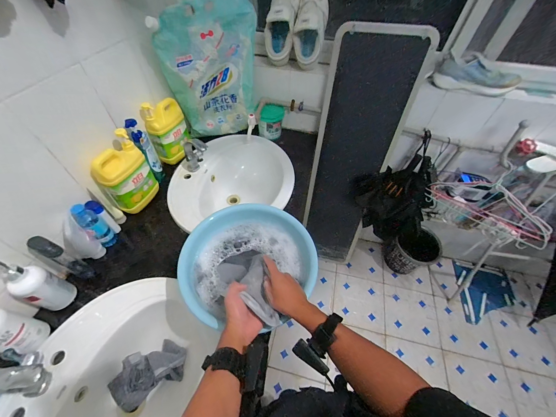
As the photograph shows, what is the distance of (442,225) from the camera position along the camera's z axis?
1415 mm

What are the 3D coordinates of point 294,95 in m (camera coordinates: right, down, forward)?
(0.072, -0.486, 1.016)

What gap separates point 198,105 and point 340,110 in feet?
2.259

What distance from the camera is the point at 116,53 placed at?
65.4cm

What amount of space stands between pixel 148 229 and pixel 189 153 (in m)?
0.311

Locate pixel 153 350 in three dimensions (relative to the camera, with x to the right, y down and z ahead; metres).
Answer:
(-0.347, 0.396, 0.654)

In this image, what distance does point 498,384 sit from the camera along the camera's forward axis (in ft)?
3.746

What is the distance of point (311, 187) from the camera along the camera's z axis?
4.031 feet

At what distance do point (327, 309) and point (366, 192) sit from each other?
0.706 metres

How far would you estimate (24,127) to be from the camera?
1.644 ft

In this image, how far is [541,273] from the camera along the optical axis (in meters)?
1.368

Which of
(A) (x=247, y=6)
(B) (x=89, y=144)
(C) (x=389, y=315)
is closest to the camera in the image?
(B) (x=89, y=144)

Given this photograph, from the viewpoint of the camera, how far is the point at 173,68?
2.589ft

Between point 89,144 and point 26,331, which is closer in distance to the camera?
point 26,331

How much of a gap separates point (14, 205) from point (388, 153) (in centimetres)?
124.3

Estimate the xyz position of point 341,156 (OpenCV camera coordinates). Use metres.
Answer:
(0.341, -0.279, 1.269)

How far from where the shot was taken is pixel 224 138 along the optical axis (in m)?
0.963

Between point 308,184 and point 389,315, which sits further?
point 389,315

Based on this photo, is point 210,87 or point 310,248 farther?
point 210,87

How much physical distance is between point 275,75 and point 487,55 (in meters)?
0.804

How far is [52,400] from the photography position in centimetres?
49.8

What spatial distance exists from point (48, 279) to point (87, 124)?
1.315 ft

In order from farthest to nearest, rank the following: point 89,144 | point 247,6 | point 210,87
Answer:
point 210,87 > point 247,6 > point 89,144
